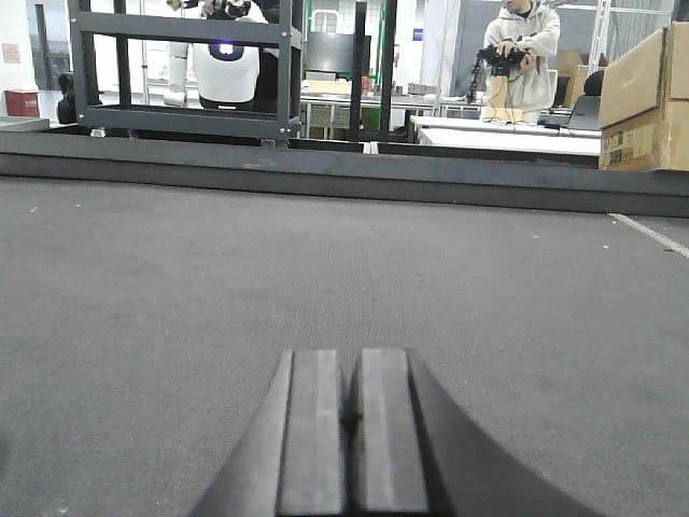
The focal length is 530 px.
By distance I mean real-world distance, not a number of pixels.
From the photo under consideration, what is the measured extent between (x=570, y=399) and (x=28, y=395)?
39.3 cm

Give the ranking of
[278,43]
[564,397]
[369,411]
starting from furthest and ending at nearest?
[278,43]
[564,397]
[369,411]

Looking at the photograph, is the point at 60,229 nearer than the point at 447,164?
Yes

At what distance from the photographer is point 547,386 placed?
423 millimetres

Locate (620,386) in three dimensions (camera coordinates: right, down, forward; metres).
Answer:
(0.222, 0.117, 0.430)

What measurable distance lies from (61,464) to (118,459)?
0.103 ft

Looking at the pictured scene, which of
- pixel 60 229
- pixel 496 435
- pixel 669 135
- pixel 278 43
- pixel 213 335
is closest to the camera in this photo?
pixel 496 435

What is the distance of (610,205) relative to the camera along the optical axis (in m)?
0.980

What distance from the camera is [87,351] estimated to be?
43.0 centimetres

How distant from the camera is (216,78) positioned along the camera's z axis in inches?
88.50

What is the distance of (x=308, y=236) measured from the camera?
0.750 meters

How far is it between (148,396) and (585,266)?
22.11 inches

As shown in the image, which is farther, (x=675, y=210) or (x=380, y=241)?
(x=675, y=210)

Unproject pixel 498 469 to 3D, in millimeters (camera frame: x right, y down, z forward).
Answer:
(22, 32, 75)

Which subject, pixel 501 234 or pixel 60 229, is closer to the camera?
pixel 60 229

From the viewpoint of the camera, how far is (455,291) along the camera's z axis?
0.592 m

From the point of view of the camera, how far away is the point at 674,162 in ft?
3.049

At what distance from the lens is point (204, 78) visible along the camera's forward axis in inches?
88.68

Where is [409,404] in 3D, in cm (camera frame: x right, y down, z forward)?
(1.1, 2.8, 9.2)

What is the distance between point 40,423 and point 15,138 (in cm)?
80.2

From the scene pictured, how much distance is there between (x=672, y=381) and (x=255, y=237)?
0.502 meters

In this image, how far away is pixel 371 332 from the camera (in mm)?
489

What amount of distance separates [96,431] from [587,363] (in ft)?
1.265
